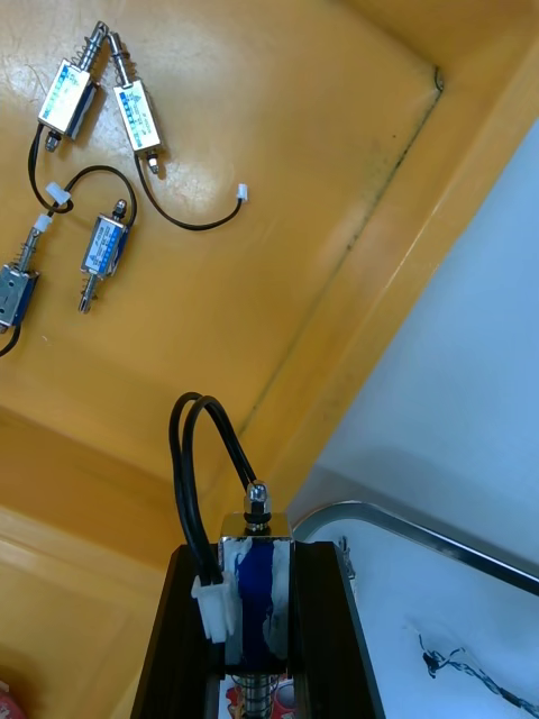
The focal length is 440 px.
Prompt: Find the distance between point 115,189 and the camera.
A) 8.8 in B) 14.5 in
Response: A)

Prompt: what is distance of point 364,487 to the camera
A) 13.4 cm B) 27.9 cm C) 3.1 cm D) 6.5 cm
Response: B)

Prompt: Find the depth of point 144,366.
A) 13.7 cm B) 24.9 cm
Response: B)

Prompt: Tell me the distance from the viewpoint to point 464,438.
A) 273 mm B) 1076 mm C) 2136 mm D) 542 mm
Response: A)

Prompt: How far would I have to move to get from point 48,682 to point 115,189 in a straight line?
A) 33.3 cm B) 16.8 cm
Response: A)

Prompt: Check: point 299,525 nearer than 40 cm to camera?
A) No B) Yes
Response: B)

